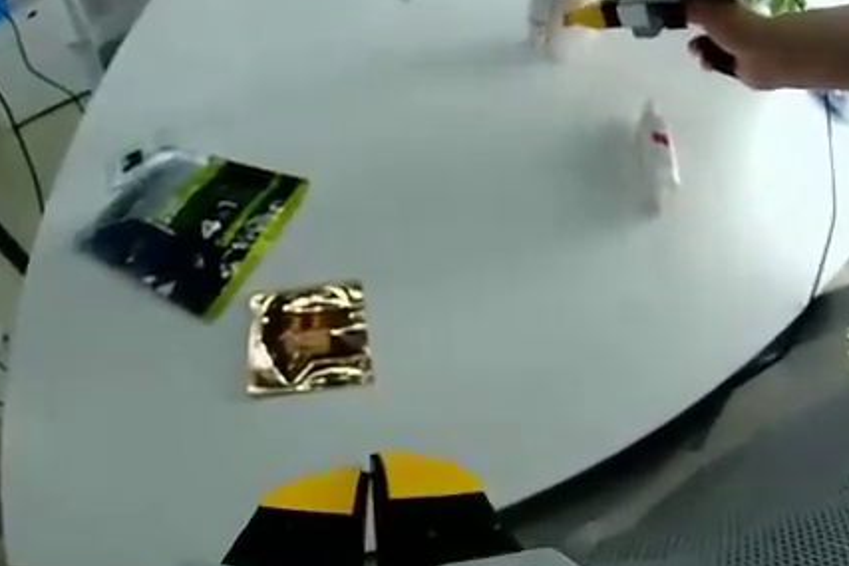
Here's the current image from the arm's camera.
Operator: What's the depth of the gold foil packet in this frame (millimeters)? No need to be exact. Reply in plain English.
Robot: About 216 mm.
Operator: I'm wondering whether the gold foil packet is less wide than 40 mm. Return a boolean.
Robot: False
